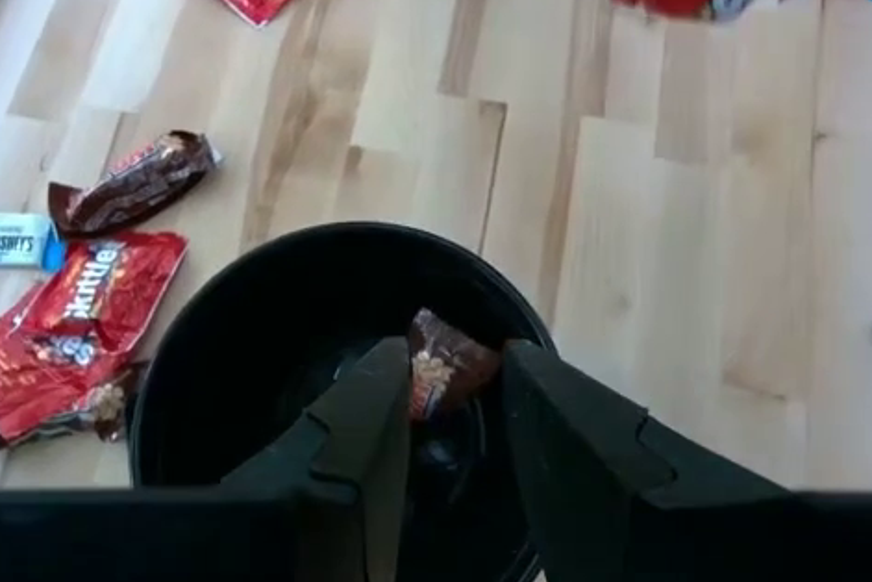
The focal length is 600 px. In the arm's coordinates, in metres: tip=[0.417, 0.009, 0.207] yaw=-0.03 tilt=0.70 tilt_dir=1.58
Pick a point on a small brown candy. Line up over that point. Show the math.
Small brown candy: pixel (445, 366)
Spot straight below the gripper: (440, 437)
Error right in the picture ≈ 0.001 m
Error up in the picture ≈ 0.025 m
Picture right, in the arm's axes = (cos(yaw), sin(yaw)) = (cos(-0.03), sin(-0.03)) = (1.000, -0.030)
Picture up, in the arm's axes = (-sin(yaw), cos(yaw)) = (0.030, 1.000)
Move = error right × picture right + error up × picture up = 0.001 × (1.000, -0.030) + 0.025 × (0.030, 1.000) = (0.002, 0.025) m
Target = tip + move = (0.417, 0.009) + (0.002, 0.025) = (0.419, 0.034) m
Distance to move = √(0.002² + 0.025²) = 0.025 m
Lined up before moving (within 0.02 m)? 0.025 ≥ 0.02, so no
